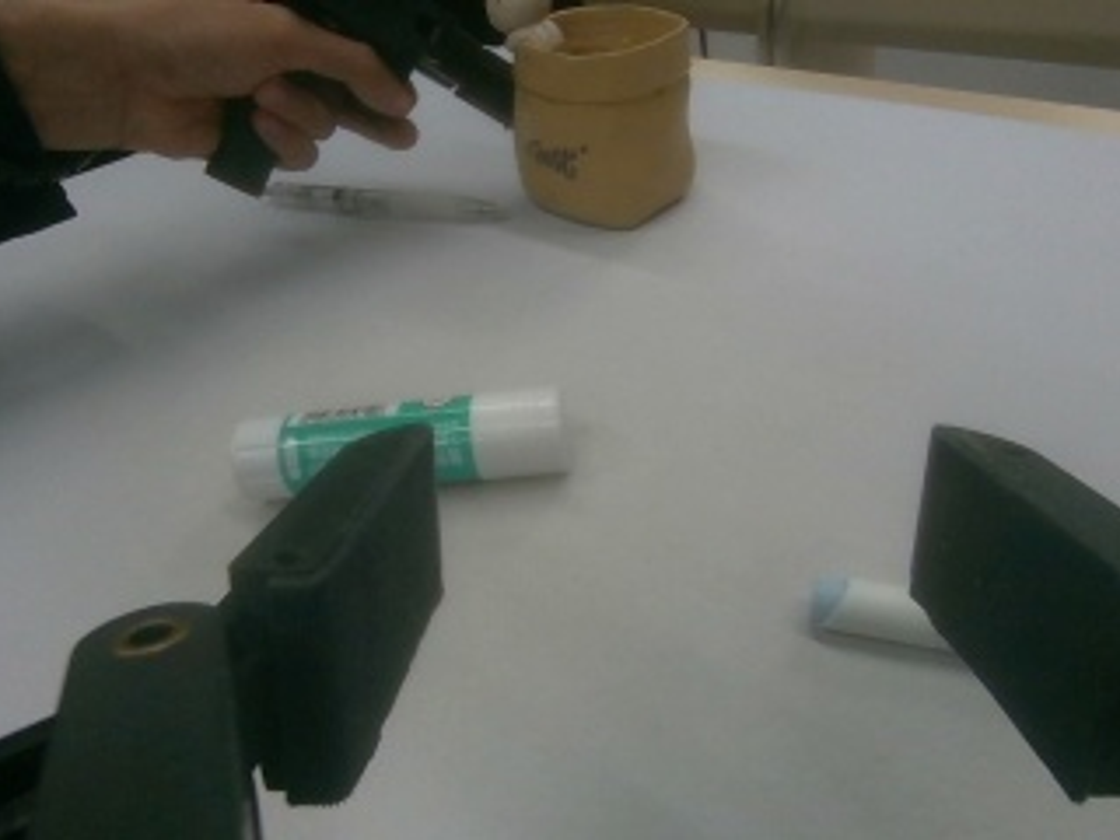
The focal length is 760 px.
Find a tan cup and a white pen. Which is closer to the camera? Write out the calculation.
Tan cup: pixel (607, 162), depth: about 33.0 cm
White pen: pixel (404, 204), depth: about 37.9 cm
Depths: 33.0 < 37.9
Closer to the camera: tan cup
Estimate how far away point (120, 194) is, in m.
0.44
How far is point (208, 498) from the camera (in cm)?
23.8
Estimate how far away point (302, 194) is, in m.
0.40
